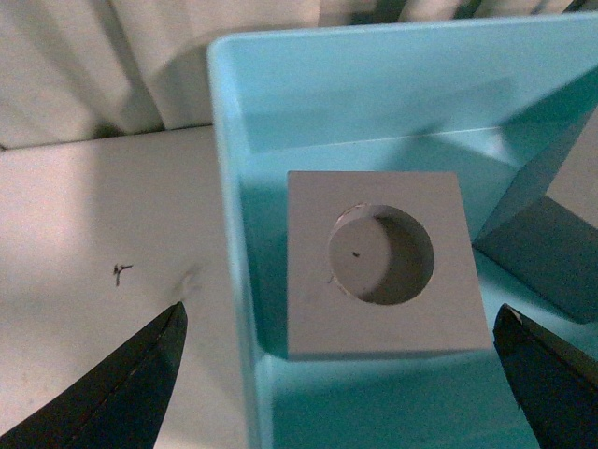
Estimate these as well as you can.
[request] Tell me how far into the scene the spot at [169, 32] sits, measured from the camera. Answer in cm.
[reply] 20.1
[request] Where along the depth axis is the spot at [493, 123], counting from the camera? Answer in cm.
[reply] 31.5
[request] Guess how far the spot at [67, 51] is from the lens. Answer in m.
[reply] 0.210
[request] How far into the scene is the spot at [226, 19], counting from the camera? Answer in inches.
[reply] 7.9
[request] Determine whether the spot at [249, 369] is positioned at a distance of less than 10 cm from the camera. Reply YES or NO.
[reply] NO.
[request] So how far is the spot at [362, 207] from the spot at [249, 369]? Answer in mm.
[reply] 93
